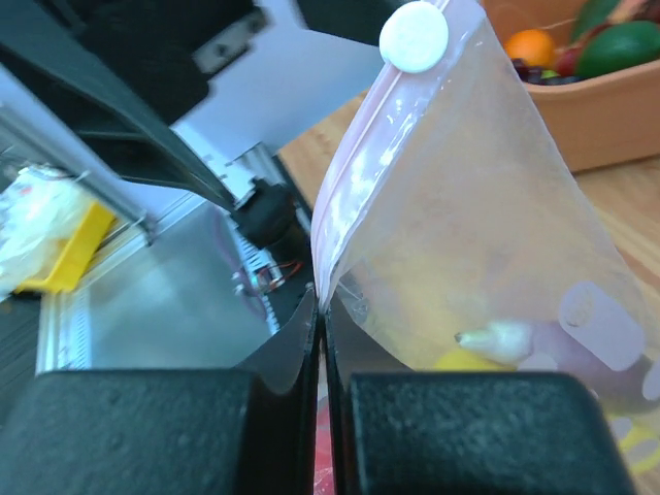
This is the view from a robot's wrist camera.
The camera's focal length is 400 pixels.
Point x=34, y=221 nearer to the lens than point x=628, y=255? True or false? False.
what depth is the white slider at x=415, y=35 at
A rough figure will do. 0.10 metres.
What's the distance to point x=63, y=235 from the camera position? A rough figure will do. 0.83 metres.
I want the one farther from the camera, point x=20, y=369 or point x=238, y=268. Point x=20, y=369.
